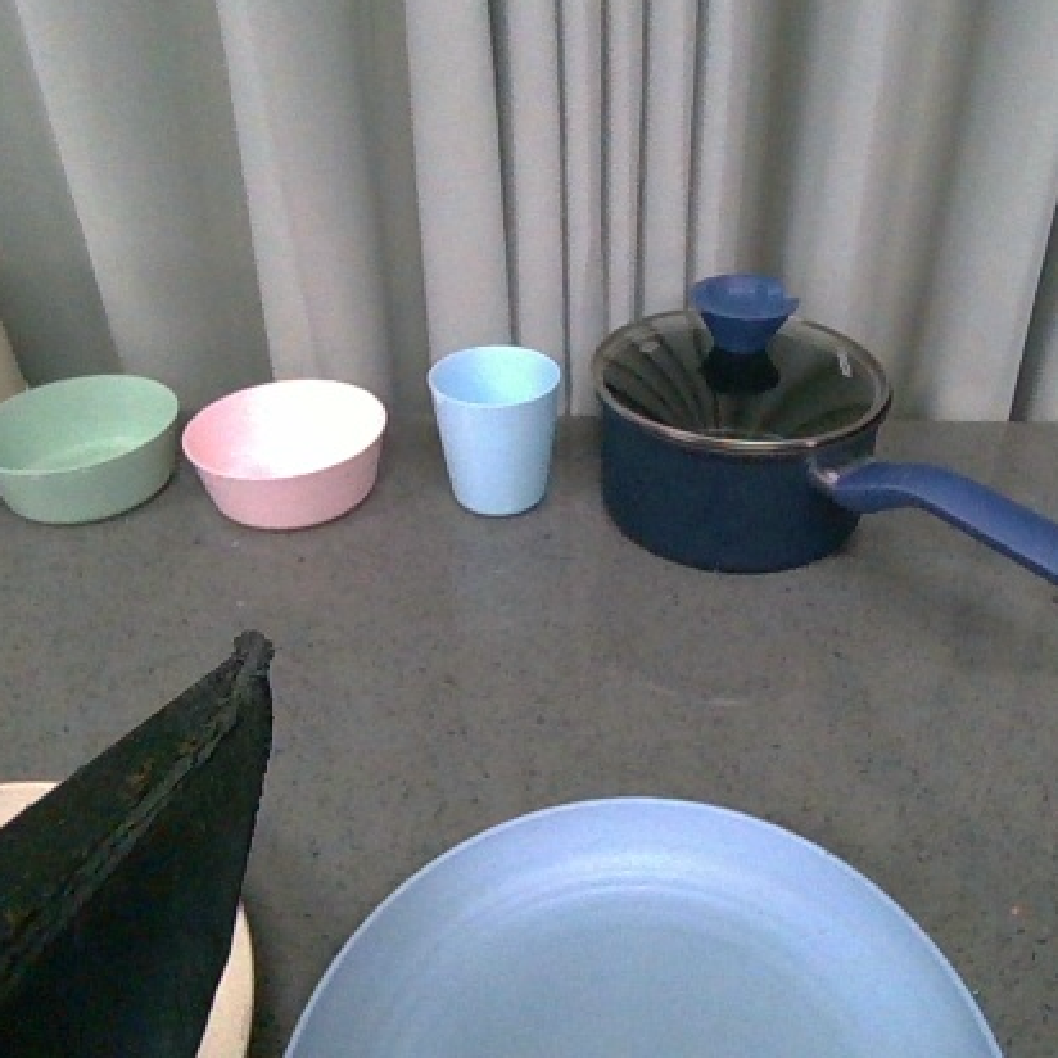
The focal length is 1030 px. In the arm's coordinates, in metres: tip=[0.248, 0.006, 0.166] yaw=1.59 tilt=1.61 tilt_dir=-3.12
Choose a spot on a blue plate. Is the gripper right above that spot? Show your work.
Blue plate: at (643, 946)
Where the gripper would land: below the image
Offset right in the image ≈ -0.001 m
Offset up in the image ≈ 0.163 m
Image right, in the arm's axes = (cos(yaw), sin(yaw)) = (cos(1.59), sin(1.59)) = (-0.019, 1.000)
Image up, in the arm's axes = (-sin(yaw), cos(yaw)) = (-1.000, -0.019)
Move = offset right × image right + offset up × image up = -0.001 × (-0.019, 1.000) + 0.163 × (-1.000, -0.019) = (-0.163, -0.004) m
Target = tip + move = (0.248, 0.006) + (-0.163, -0.004) = (0.085, 0.002) m
Distance to move = √((-0.163)² + (-0.004)²) = 0.163 m
Lined up (within 0.02 m)? 0.163 ≥ 0.02, so no
